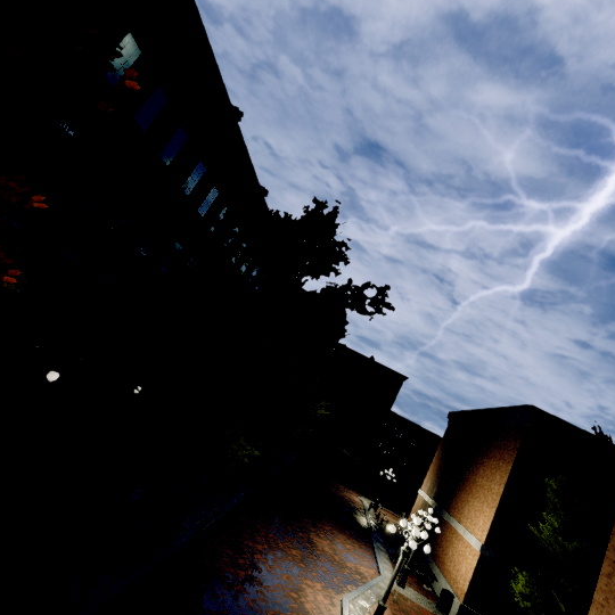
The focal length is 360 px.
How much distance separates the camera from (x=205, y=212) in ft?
54.0

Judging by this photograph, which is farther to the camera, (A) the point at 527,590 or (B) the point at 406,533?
(A) the point at 527,590

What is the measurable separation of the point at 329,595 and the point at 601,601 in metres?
8.15

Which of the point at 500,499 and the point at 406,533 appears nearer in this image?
the point at 406,533

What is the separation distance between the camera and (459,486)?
2239 centimetres

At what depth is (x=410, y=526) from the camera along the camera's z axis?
12.3 metres

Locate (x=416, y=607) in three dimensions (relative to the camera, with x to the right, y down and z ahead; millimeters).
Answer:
(4696, 12880, 15328)

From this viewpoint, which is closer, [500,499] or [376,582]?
[376,582]

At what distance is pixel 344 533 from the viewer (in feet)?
67.9

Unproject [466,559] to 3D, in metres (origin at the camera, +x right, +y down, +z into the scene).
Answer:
(7.77, 12.30, 17.37)

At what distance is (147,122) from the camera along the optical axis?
11625 millimetres

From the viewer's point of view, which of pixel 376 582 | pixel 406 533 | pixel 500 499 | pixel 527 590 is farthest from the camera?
pixel 500 499

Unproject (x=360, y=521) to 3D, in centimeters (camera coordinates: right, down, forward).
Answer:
(382, 1517, 2553)

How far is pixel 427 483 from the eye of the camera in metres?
29.0

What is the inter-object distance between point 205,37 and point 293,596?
17493mm

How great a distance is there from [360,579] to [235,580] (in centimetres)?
753

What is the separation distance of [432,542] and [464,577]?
602cm

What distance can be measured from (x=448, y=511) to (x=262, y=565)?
14.8 metres

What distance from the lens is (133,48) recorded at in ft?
33.4

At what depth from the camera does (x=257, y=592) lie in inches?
419

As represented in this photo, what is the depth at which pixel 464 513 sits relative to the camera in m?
20.0

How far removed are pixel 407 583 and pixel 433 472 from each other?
41.3ft

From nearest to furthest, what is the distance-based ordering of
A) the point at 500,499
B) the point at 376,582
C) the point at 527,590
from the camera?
1. the point at 527,590
2. the point at 376,582
3. the point at 500,499
